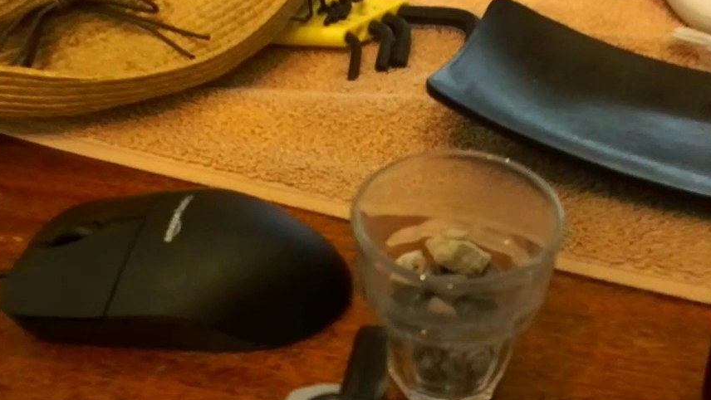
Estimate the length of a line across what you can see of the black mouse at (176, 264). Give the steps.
Real size ~ 5.1 cm
Endpoints: (173, 350), (180, 190)
Apparent size = sqrt((180 - 173)**2 + (350 - 190)**2) = 160 px
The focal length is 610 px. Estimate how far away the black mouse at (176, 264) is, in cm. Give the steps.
Depth = focal length * real size / apparent size = 610 * 5.1 / 160 = 19.4 cm
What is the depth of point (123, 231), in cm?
18.6
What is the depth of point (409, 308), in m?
0.146
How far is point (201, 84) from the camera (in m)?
0.278
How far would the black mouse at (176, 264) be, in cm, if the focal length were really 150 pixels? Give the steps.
Depth = focal length * real size / apparent size = 150 * 5.1 / 160 = 4.8 cm
